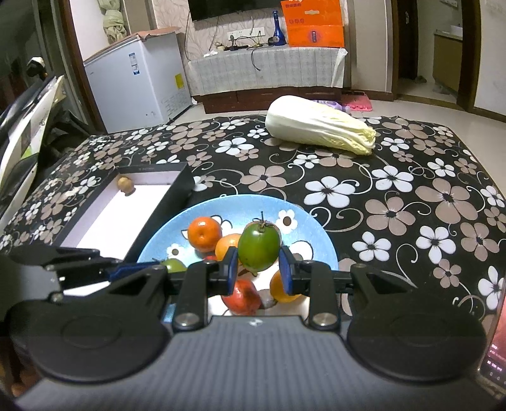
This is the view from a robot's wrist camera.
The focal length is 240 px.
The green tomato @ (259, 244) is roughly 2.6 cm across.
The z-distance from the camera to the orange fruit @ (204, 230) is 24.3 cm.
